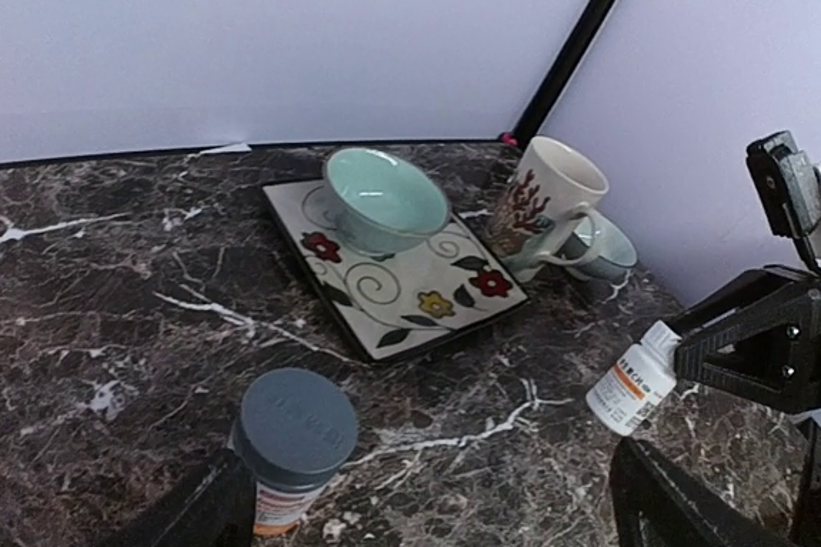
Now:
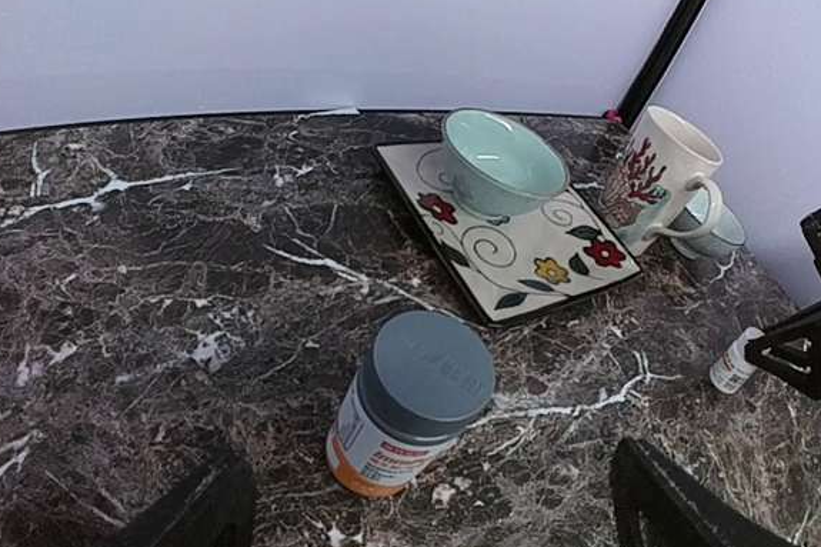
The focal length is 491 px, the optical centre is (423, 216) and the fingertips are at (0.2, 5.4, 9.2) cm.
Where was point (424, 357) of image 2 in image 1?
[288, 414]
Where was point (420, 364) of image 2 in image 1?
[284, 421]
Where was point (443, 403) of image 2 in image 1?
[309, 456]
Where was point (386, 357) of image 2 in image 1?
[253, 415]
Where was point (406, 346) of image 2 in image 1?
[270, 405]
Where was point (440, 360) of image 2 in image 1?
[303, 416]
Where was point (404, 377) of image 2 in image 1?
[271, 434]
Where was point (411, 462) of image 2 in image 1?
[291, 505]
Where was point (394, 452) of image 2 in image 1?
[273, 498]
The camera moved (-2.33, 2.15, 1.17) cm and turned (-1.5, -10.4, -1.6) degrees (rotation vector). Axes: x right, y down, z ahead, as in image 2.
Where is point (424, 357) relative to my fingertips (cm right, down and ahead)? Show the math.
In image 1: (288, 414)
Lens distortion: too large to triangulate
Estimated depth ≈ 18.6 cm
Right of the camera ≈ 0.1 cm
Down from the camera ≈ 5.5 cm
From the fingertips = (right, down, depth) - fingertips = (0.1, 5.5, 18.6) - (0.2, 5.4, 9.2) = (-0.1, 0.1, 9.4) cm
Between the fingers? no
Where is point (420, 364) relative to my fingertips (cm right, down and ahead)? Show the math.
In image 1: (284, 421)
Lens distortion: too large to triangulate
Estimated depth ≈ 18.4 cm
Right of the camera ≈ -0.1 cm
Down from the camera ≈ 5.7 cm
From the fingertips = (right, down, depth) - fingertips = (-0.1, 5.7, 18.4) - (0.2, 5.4, 9.2) = (-0.3, 0.3, 9.2) cm
Between the fingers? no
